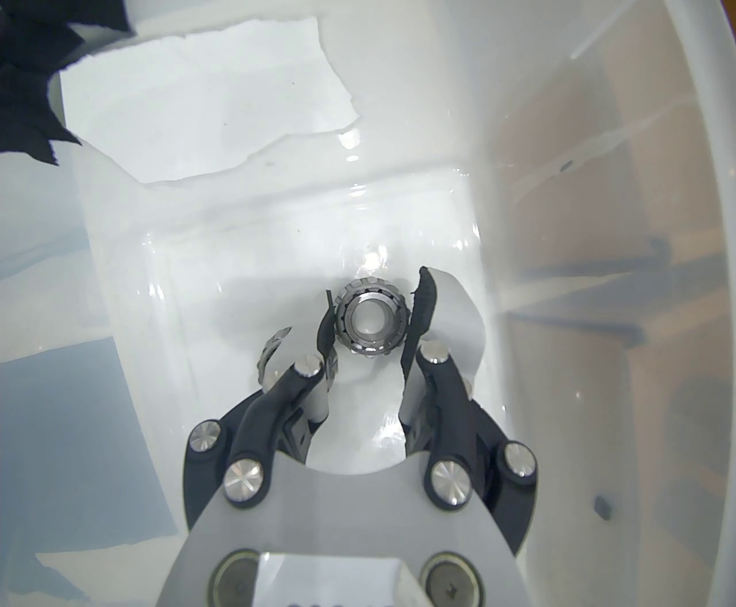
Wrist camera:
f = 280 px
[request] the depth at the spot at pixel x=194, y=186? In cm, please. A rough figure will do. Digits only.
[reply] 11
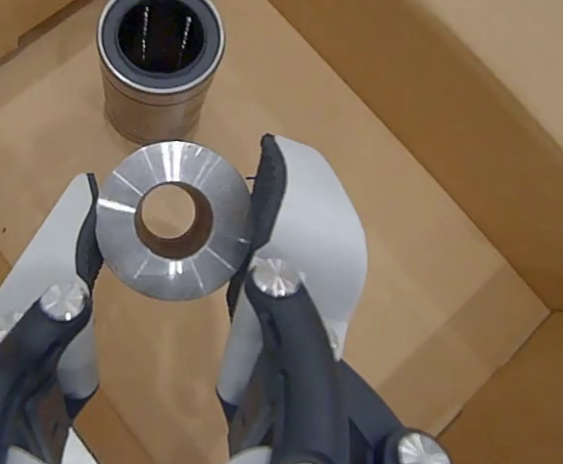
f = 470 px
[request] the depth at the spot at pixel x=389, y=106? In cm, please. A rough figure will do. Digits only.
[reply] 26
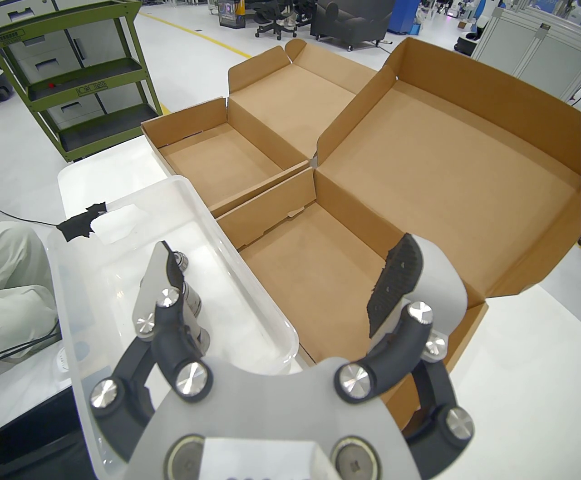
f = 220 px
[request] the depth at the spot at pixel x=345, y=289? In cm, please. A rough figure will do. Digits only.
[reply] 33
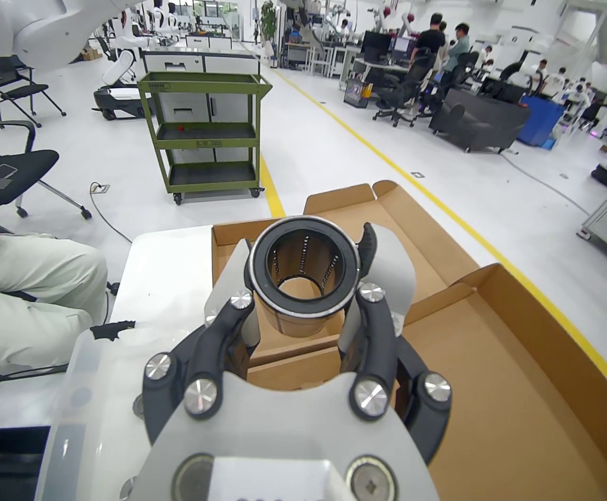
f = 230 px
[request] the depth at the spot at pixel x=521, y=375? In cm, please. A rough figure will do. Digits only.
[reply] 23
